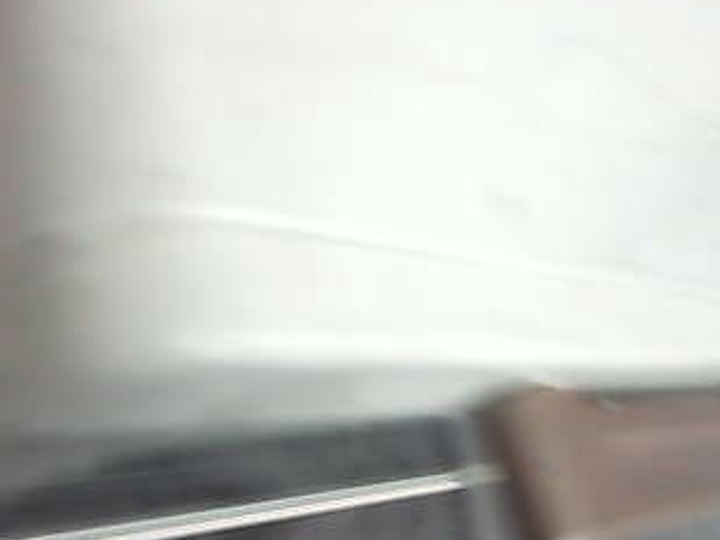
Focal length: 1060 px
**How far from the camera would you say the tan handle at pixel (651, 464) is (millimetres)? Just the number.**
176

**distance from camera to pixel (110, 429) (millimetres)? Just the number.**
116

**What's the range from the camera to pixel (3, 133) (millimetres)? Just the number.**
110

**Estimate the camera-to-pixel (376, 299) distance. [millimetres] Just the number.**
119

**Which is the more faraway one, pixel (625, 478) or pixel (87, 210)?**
pixel (625, 478)

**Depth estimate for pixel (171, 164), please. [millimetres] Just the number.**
106

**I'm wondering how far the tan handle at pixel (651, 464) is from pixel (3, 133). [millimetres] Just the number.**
116

